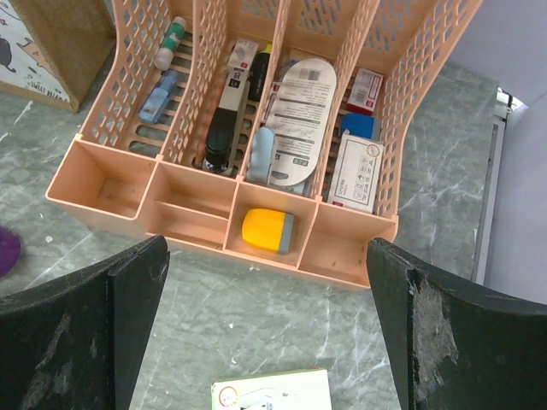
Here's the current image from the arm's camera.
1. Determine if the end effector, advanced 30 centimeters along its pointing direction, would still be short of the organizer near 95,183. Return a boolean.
false
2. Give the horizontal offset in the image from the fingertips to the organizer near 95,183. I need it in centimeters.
About 20.2 centimeters left.
